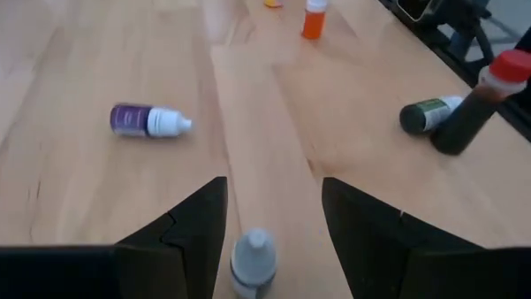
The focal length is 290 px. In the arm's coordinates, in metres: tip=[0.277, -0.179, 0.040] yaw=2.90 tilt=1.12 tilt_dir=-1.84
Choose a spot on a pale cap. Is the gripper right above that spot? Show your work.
Pale cap: pixel (253, 258)
Going straight down, the gripper lands at: (265, 249)
Offset right in the image ≈ -0.008 m
Offset up in the image ≈ -0.021 m
Image right, in the arm's axes = (cos(yaw), sin(yaw)) = (cos(2.90), sin(2.90)) = (-0.971, 0.239)
Image up, in the arm's axes = (-sin(yaw), cos(yaw)) = (-0.239, -0.971)
Move = offset right * image right + offset up * image up = -0.008 * (-0.971, 0.239) + (-0.021) * (-0.239, -0.971) = (0.013, 0.018) m
Target = tip + move = (0.277, -0.179) + (0.013, 0.018) = (0.290, -0.161) m
Distance to move = sqrt(0.013^2 + 0.018^2) = 0.022 m
Lined up (within 0.02 m)? 0.022 >= 0.02, so no
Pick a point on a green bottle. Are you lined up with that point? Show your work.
Green bottle: pixel (429, 114)
Going straight down, the gripper lands at: (265, 249)
Offset right in the image ≈ 0.105 m
Offset up in the image ≈ 0.076 m
Image right, in the arm's axes = (cos(yaw), sin(yaw)) = (cos(2.90), sin(2.90)) = (-0.971, 0.239)
Image up, in the arm's axes = (-sin(yaw), cos(yaw)) = (-0.239, -0.971)
Move = offset right * image right + offset up * image up = 0.105 * (-0.971, 0.239) + 0.076 * (-0.239, -0.971) = (-0.120, -0.049) m
Target = tip + move = (0.277, -0.179) + (-0.120, -0.049) = (0.157, -0.228) m
Distance to move = sqrt((-0.120)^2 + (-0.049)^2) = 0.130 m
Lined up (within 0.02 m)? 0.130 >= 0.02, so no
